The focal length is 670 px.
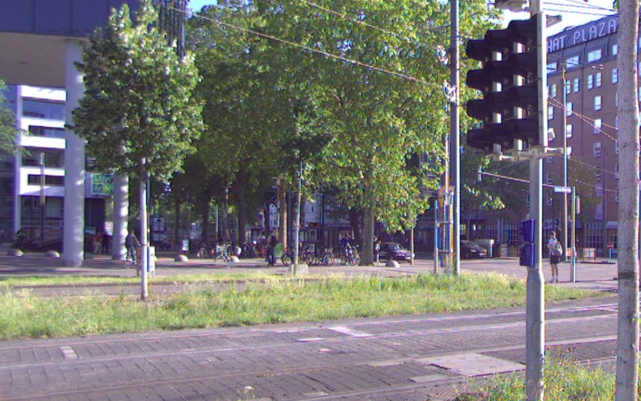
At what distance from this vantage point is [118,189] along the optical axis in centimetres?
4166

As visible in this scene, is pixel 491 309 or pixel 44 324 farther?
pixel 491 309

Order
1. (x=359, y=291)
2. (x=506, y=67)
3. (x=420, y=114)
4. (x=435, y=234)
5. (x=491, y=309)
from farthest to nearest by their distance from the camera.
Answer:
(x=420, y=114), (x=435, y=234), (x=359, y=291), (x=491, y=309), (x=506, y=67)

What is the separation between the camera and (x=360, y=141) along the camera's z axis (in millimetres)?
37077

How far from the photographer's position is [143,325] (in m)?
12.0

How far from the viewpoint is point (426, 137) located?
36.5 m

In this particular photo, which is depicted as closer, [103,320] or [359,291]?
[103,320]

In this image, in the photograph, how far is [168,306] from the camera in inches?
560

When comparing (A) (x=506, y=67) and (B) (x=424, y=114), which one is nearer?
(A) (x=506, y=67)

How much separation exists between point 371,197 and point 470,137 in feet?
109

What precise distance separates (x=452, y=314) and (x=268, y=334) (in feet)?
13.8

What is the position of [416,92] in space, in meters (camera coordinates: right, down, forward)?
(4.81, -5.15, 32.92)

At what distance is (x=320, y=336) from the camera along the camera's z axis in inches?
422

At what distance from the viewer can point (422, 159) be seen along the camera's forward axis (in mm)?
39096

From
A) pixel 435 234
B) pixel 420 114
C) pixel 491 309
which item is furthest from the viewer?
pixel 420 114

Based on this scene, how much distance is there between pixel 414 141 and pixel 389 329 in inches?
1062

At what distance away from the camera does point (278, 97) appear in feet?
109

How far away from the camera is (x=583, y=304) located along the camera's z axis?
15.0 meters

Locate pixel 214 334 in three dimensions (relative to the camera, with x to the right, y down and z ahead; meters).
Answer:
(-1.64, 2.06, 10.94)

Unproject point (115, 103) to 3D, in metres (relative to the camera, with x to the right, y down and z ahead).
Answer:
(-4.31, -1.99, 15.28)

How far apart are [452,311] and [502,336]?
3.73 meters

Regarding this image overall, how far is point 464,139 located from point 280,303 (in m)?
9.22

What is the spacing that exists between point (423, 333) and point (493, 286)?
8.59 m
